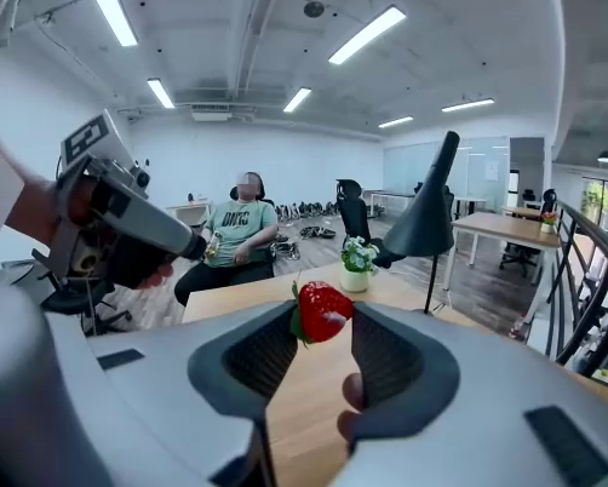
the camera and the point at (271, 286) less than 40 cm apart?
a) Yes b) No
b
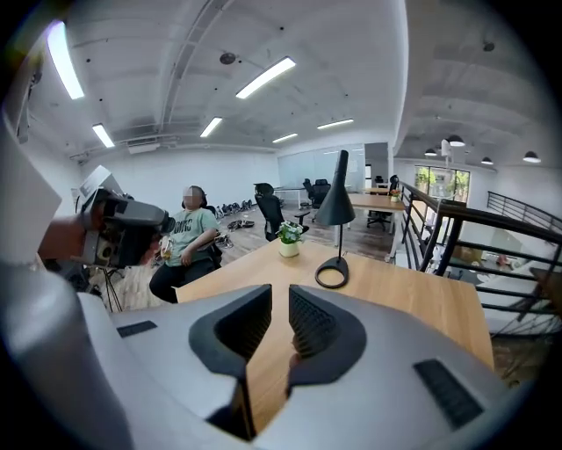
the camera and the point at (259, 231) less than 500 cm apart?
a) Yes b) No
a
